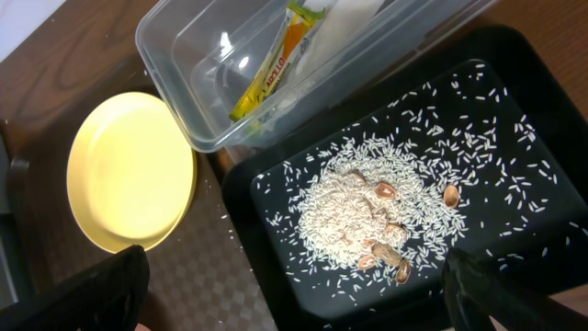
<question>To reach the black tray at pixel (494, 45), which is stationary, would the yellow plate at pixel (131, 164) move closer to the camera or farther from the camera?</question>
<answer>Closer.</answer>
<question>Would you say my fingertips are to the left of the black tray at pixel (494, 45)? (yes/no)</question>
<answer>Yes.</answer>
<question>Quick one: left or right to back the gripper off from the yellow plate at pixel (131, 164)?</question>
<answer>Right.</answer>
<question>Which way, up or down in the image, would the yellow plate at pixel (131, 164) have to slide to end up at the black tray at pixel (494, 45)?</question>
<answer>Up.</answer>
